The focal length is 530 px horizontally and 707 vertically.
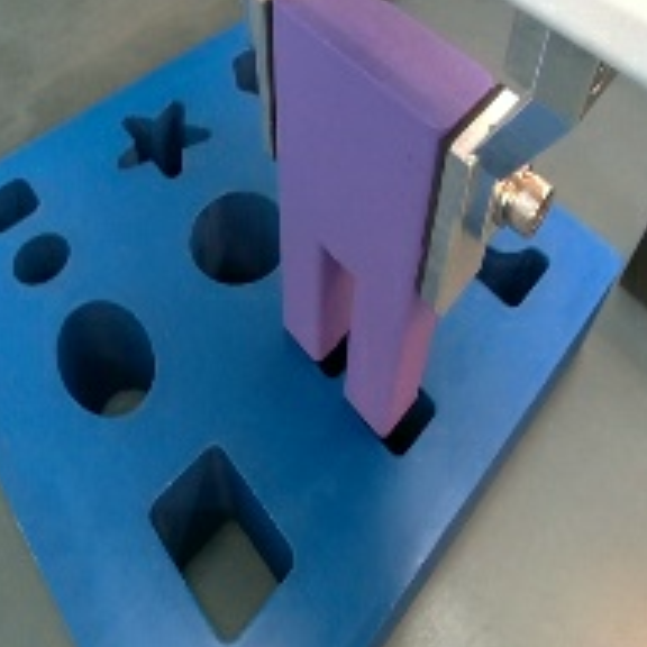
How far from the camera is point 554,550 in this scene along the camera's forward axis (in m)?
0.217

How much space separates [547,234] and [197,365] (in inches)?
6.15

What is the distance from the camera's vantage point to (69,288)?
21.1 cm

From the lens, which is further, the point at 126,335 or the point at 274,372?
the point at 126,335

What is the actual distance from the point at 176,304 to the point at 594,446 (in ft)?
0.625

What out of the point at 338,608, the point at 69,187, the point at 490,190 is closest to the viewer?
the point at 490,190

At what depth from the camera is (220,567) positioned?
0.211 metres

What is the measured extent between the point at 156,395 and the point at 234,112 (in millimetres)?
127

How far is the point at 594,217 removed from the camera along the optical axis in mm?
311

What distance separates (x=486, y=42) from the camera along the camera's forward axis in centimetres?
39.9

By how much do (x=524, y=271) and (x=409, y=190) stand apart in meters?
0.135

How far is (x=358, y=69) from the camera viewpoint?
0.385 ft

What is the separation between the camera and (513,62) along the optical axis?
0.318ft

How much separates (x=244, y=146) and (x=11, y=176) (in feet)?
0.349

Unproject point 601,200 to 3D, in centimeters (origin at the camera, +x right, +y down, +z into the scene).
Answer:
(17.1, -5.7, 31.8)

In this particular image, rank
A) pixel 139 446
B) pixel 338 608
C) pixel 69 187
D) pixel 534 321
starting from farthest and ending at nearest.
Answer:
pixel 69 187 > pixel 534 321 > pixel 139 446 > pixel 338 608

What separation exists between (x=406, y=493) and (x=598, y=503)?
107mm

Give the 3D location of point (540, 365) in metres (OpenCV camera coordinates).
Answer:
(0.083, 0.012, 0.200)

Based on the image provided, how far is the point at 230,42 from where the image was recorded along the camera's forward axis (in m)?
0.299

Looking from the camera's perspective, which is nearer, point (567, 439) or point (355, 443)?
point (355, 443)

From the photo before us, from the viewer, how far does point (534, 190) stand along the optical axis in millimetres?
113

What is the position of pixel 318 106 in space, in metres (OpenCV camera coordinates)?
(-0.001, -0.041, 0.133)

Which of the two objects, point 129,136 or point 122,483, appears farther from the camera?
point 129,136
